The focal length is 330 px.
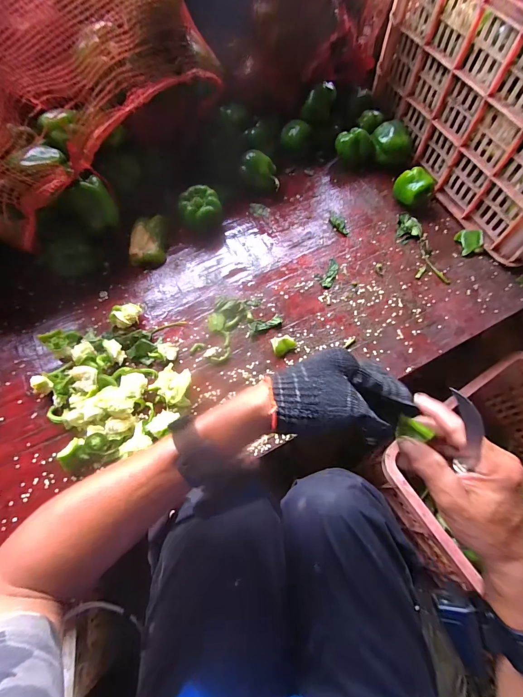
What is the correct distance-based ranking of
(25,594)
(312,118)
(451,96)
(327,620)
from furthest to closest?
1. (312,118)
2. (451,96)
3. (327,620)
4. (25,594)

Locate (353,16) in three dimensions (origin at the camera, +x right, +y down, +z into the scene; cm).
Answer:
(17.1, -62.0, 61.1)

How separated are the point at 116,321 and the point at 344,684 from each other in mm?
534

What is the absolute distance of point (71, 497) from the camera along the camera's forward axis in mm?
257

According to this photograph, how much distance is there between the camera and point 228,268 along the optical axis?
578 mm

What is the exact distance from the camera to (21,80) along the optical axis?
409mm

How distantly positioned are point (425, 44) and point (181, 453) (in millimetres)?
749

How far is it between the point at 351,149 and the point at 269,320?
39.2cm

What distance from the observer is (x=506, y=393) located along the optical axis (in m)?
0.67

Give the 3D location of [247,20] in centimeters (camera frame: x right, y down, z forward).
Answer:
(-2.4, -56.1, 56.0)

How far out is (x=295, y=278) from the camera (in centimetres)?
57.0

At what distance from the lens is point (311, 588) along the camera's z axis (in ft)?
1.25

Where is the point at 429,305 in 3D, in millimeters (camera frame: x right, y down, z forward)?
(282, -72, 548)

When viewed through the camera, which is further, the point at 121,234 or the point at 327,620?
the point at 121,234

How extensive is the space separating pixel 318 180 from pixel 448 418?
1.813 feet

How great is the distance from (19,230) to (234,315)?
0.34 meters

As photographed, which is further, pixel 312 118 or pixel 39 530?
pixel 312 118

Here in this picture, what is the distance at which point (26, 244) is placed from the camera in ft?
1.63

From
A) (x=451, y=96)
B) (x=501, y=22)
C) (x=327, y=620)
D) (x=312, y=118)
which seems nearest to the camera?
(x=327, y=620)

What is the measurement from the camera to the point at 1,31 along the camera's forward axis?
1.269 ft

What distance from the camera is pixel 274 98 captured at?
0.63m

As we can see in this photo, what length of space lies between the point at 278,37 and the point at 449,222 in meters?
0.44
